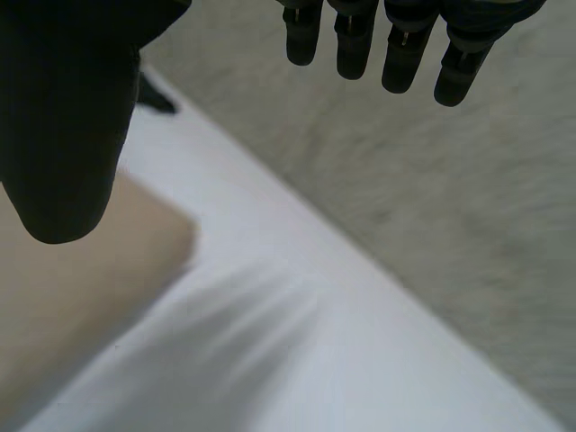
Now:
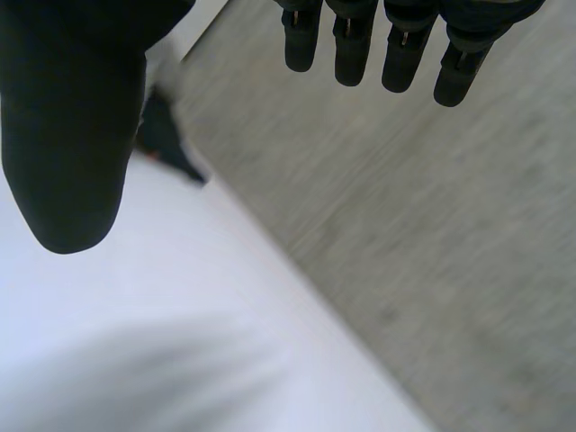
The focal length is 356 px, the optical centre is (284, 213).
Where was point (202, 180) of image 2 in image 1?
[174, 109]
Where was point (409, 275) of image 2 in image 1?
[397, 174]
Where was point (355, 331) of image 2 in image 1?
[351, 235]
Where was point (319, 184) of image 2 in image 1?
[295, 92]
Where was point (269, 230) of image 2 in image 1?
[253, 149]
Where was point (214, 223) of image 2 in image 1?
[192, 153]
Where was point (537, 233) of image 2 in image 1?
[525, 110]
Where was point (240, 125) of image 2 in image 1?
[203, 39]
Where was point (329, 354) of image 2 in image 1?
[324, 261]
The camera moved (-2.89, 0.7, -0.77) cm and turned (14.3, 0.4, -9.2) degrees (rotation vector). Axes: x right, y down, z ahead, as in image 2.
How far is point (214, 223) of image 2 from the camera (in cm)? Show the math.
In image 1: (192, 153)
Lens distortion: small
With the camera's turn undone = (192, 153) rotated by (-14.3, -0.4, 9.2) degrees = (194, 228)
Shift in x = 194 - 214 = -20 px
Pixels from centre = 194 - 284 = -90 px
Depth = (focal length × move right - pixels from centre × move ahead) / shift = (356 × (-2.89) - (-90) × (-0.77)) / (-20) = (-1028.84 - 69.3) / (-20) = -1098.14 / (-20) = 54.9 cm
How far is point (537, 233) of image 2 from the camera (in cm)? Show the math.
In image 1: (525, 110)
Lens distortion: small
With the camera's turn undone = (525, 110) rotated by (-14.3, -0.4, 9.2) degrees = (521, 239)
Shift in x = 521 - 537 = -16 px
Pixels from centre = 521 - 284 = 237 px
Depth = (focal length × move right - pixels from centre × move ahead) / shift = (356 × (-2.89) - 237 × (-0.77)) / (-16) = (-1028.84 - (-182.49)) / (-16) = -846.35 / (-16) = 52.9 cm
